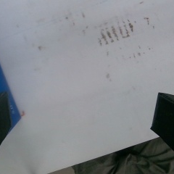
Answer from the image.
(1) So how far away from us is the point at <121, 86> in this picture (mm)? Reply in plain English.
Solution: 330 mm from the camera.
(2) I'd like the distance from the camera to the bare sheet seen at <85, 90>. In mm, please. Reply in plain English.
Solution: Somewhere near 320 mm.
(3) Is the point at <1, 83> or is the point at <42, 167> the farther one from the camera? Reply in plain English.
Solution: The point at <42, 167>, I'd say.
